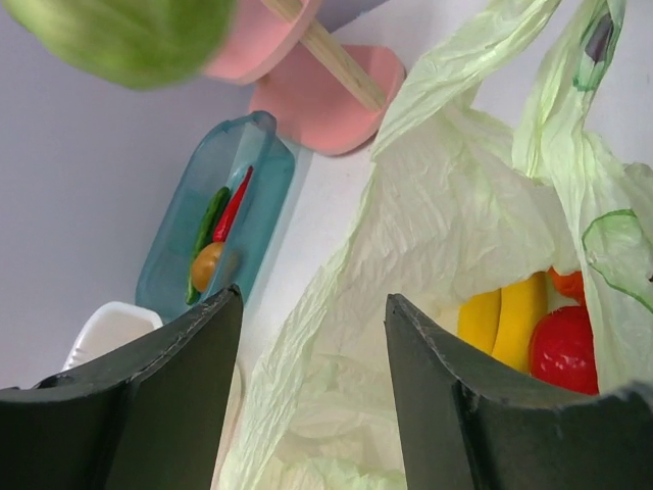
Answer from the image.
Someone sharing the camera's viewpoint is told to glance toward the cabbage @ (140, 43). With 12 o'clock straight ahead, should they glance nearer 3 o'clock or 9 o'clock?
A) 9 o'clock
B) 3 o'clock
A
In the camera image, does the cabbage @ (140, 43) fail to be on the gripper's left?
A) yes
B) no
B
